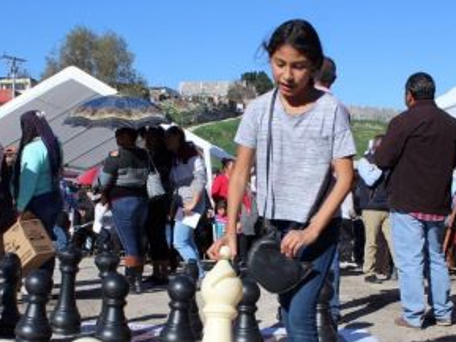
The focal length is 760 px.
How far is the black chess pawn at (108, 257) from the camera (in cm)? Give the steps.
Edge pixels: (103, 243), (103, 278)
Physical span: about 21.9 cm
Span in pixels = 278 - 243 = 35 px
Distance from the camera = focal length * physical span / span in pixels = 760 * 21.9 / 35 = 475.5 cm
